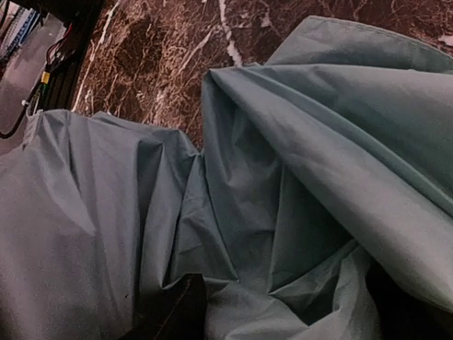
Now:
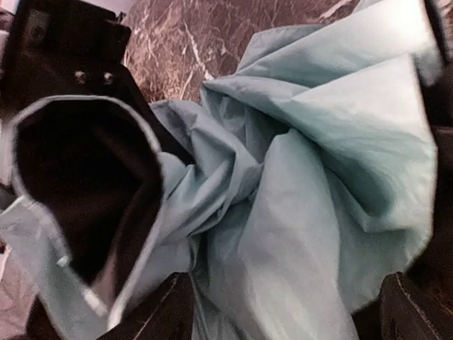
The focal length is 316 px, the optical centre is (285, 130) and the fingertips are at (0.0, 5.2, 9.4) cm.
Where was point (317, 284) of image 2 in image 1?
out of view
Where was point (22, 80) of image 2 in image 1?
out of view
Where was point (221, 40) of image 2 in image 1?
[265, 4]
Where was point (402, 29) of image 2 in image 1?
out of view
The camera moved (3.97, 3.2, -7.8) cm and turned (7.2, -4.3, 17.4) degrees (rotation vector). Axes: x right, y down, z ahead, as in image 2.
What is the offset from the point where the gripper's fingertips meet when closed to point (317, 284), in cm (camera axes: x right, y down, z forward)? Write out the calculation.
In image 1: out of view, so can't triangulate
Depth by eye ≈ 8.4 cm
Right of the camera ≈ 0.9 cm
Down from the camera ≈ 4.5 cm
From the fingertips = (right, down, depth) − fingertips = (0.9, 4.5, 8.4) − (0.0, 5.2, 9.4) = (0.9, -0.7, -1.0) cm
Would the fingertips close on that exact spot? maybe
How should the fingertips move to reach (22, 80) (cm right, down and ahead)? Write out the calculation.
In image 1: out of view, so can't triangulate
Depth by eye ≈ 10.0 cm
Right of the camera ≈ -11.1 cm
Down from the camera ≈ -2.1 cm
From the fingertips = (right, down, depth) − fingertips = (-11.1, -2.1, 10.0) − (0.0, 5.2, 9.4) = (-11.1, -7.3, 0.6) cm
Would the fingertips close on that exact spot? no
